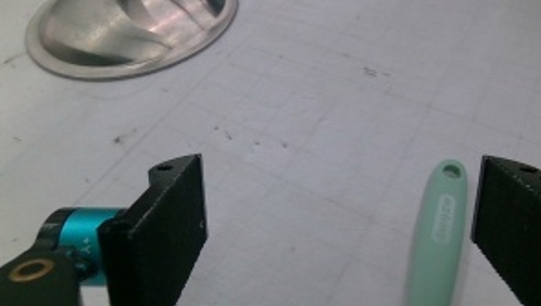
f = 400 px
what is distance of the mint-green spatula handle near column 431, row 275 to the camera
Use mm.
153 mm
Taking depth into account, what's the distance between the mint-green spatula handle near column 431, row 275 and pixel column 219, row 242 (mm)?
89 mm
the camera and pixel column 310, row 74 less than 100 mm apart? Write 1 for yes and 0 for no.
0
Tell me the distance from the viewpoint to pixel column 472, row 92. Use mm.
216 mm
